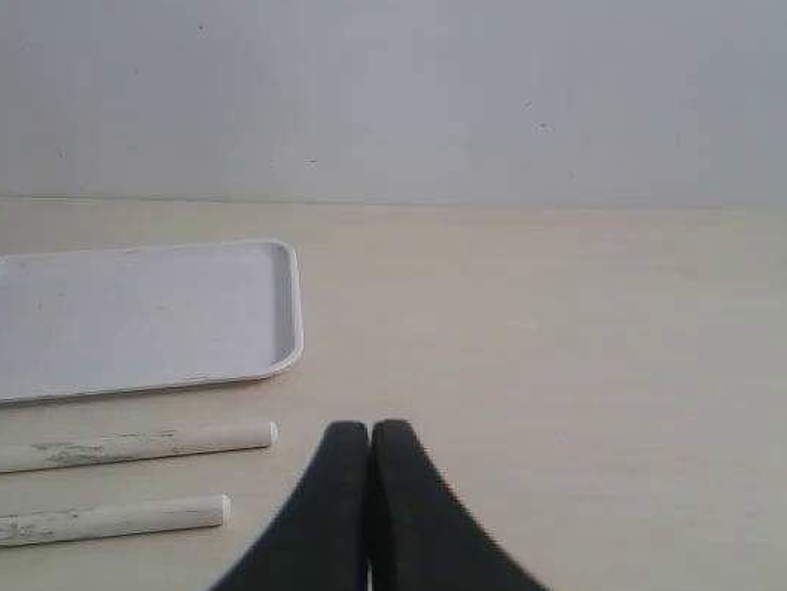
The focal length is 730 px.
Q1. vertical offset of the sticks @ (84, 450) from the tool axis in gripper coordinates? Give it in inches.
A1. 6.5 in down.

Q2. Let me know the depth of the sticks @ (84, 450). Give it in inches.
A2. Roughly 16.3 in.

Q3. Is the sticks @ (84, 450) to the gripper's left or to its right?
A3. Left!

